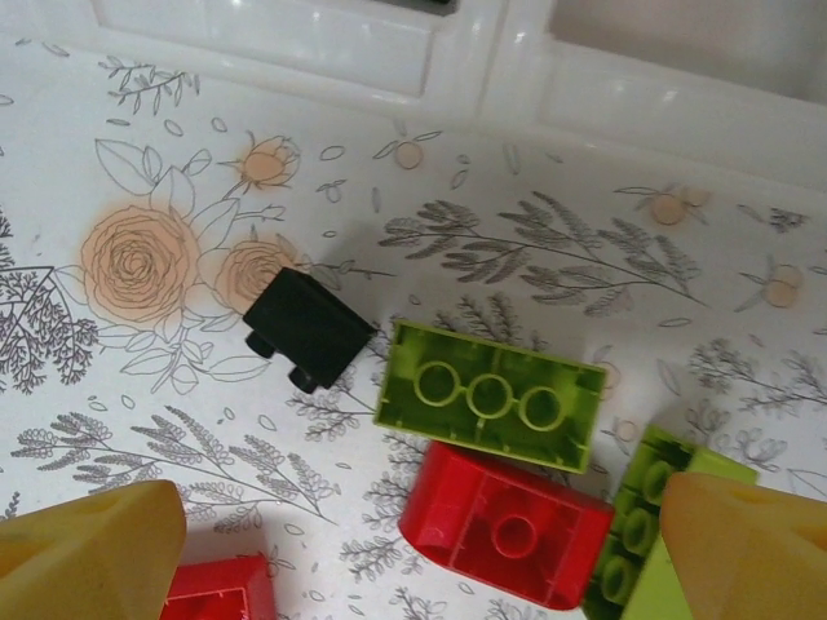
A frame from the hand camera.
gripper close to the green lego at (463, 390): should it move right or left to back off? left
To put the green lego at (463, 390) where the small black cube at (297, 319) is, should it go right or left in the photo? left
